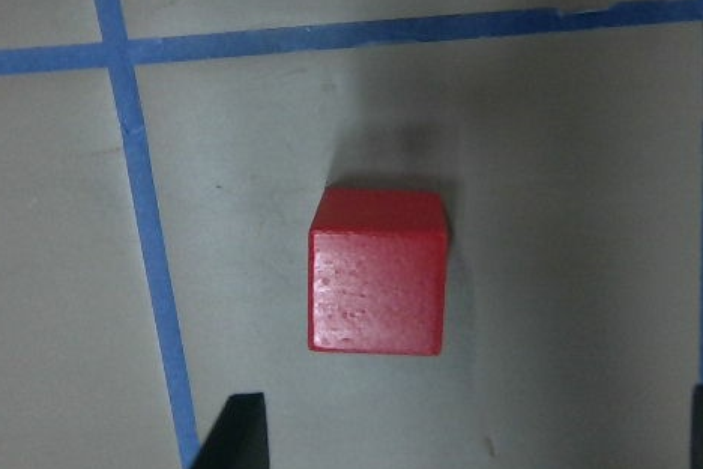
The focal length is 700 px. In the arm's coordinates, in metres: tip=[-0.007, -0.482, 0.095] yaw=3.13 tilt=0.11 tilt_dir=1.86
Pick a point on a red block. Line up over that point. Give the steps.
Red block: at (379, 290)
Spot straight below the gripper: (449, 267)
Offset right in the picture ≈ -0.024 m
Offset up in the picture ≈ -0.007 m
Picture right, in the arm's axes = (cos(yaw), sin(yaw)) = (cos(3.13), sin(3.13)) = (-1.000, 0.012)
Picture up, in the arm's axes = (-sin(yaw), cos(yaw)) = (-0.012, -1.000)
Move = offset right × picture right + offset up × picture up = -0.024 × (-1.000, 0.012) + (-0.007) × (-0.012, -1.000) = (0.024, 0.007) m
Goal = tip + move = (-0.007, -0.482) + (0.024, 0.007) = (0.017, -0.475) m
Length of the move = √(0.024² + 0.007²) = 0.025 m
Lined up before moving (within 0.02 m)? 0.025 ≥ 0.02, so no
